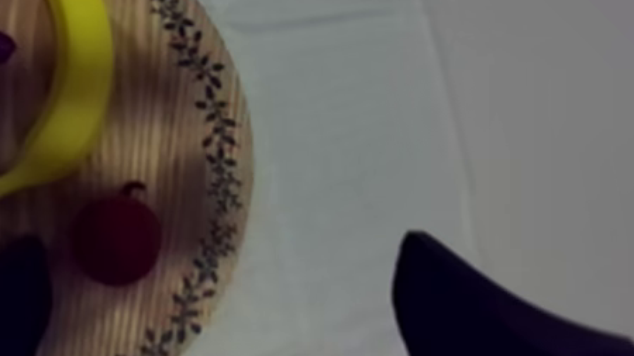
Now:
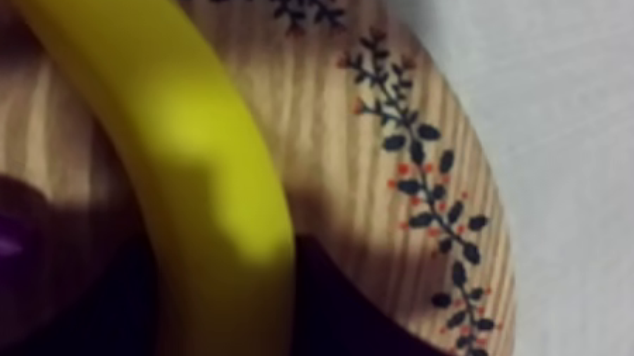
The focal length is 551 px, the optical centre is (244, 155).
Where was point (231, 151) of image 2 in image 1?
[91, 6]
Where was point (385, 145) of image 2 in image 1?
[165, 27]
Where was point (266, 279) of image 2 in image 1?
[104, 55]
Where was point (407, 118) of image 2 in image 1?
[176, 16]
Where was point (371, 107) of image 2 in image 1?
[157, 10]
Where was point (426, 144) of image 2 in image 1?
[186, 27]
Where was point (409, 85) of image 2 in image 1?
[177, 1]
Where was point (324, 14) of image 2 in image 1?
out of view
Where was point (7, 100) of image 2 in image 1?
[1, 1]
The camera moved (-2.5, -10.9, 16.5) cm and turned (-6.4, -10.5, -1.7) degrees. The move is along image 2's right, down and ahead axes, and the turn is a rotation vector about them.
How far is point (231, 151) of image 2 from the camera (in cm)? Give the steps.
In image 1: (91, 6)
Lens distortion: too large to triangulate
Estimated depth ≈ 10.7 cm
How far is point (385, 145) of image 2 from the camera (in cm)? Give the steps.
In image 1: (165, 27)
Lens distortion: small
With the camera's turn undone = (165, 27) rotated by (6.4, 10.5, 1.7) degrees = (271, -39)
Disparity in y = -39 - 145 = -184 px
Pixels from centre = -39 - 155 = -194 px
Depth = (focal length * move down - pixels from centre * move ahead) / disparity = (551 * (-10.9) - (-194) * 16.5) / (-184) = (-6005.9 - (-3201)) / (-184) = -2804.9 / (-184) = 15.2 cm
